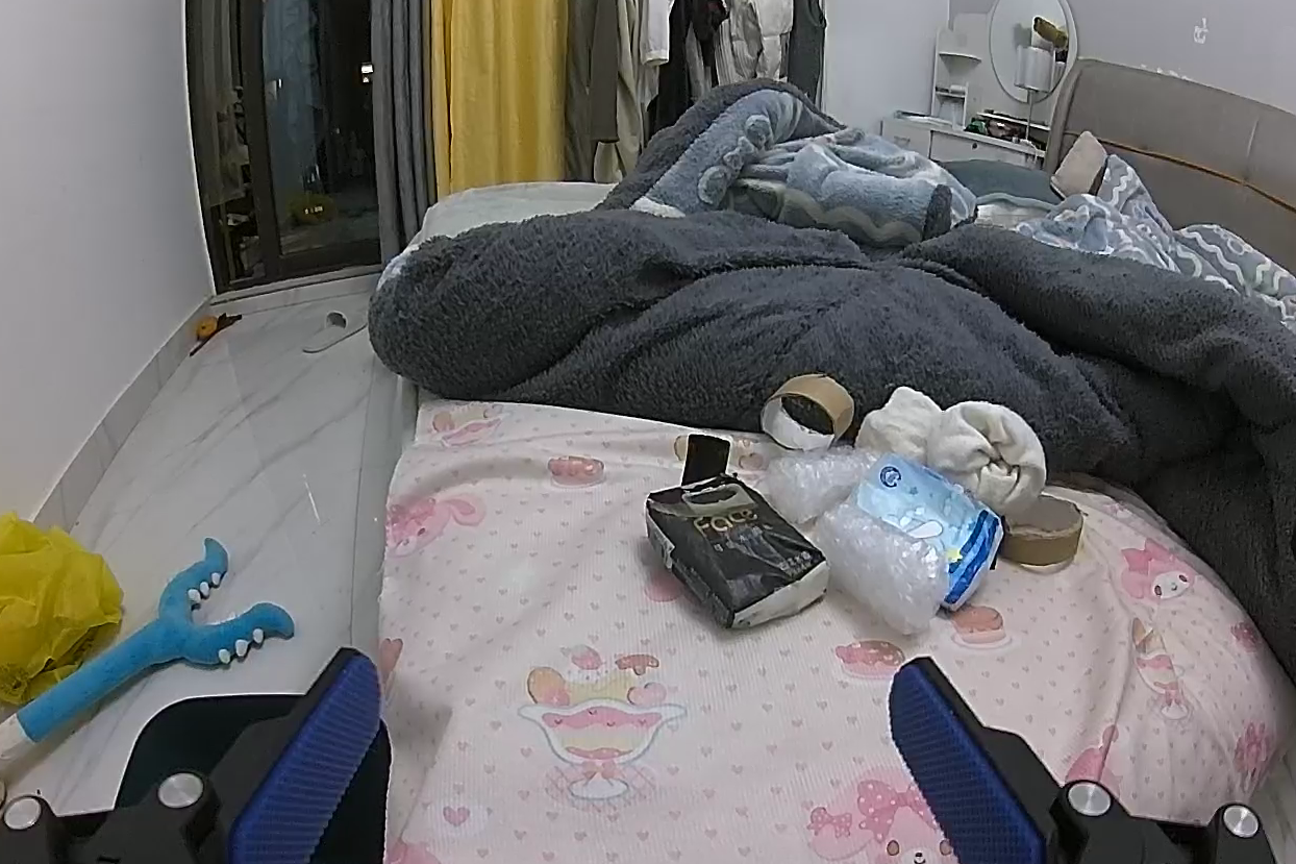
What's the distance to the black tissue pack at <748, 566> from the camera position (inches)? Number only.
9.9
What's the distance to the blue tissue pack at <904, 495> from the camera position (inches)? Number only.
11.5
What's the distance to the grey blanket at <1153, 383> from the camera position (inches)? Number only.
12.9
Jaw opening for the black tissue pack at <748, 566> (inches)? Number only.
2.8
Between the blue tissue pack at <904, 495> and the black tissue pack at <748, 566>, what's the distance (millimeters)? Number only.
100
